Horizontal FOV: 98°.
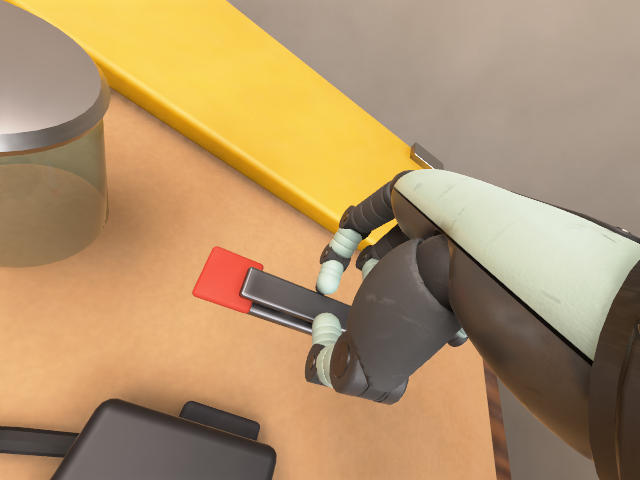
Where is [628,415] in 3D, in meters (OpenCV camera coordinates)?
(0.037, 0.021, 0.033)

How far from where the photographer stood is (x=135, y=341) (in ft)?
0.690

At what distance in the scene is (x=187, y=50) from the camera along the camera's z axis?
1.195ft

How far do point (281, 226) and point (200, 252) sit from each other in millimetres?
101

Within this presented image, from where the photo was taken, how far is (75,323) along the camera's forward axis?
0.198m

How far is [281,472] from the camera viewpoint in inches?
8.51

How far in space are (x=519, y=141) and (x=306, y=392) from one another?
953 mm

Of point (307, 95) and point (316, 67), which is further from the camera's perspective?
point (316, 67)

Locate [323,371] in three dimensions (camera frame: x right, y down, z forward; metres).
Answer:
(0.001, 0.054, 0.114)

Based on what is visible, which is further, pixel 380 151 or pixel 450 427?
pixel 380 151

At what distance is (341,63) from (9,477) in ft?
3.166

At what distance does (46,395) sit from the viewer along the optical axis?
17.4 centimetres

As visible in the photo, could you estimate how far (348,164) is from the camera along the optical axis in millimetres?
426

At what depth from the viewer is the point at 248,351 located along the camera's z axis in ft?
0.813

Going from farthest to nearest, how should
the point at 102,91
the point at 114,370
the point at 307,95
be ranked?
the point at 307,95, the point at 114,370, the point at 102,91

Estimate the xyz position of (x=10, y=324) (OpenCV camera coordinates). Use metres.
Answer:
(-0.202, 0.055, 0.181)

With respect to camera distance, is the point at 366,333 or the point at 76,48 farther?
the point at 76,48

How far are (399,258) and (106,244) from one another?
0.831 feet

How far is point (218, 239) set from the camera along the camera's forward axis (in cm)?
28.7

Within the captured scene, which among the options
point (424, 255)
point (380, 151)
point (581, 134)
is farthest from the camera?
point (581, 134)

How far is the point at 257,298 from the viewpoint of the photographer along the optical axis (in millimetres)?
144

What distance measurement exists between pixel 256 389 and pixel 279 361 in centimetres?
3.1

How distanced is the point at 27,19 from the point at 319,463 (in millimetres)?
354
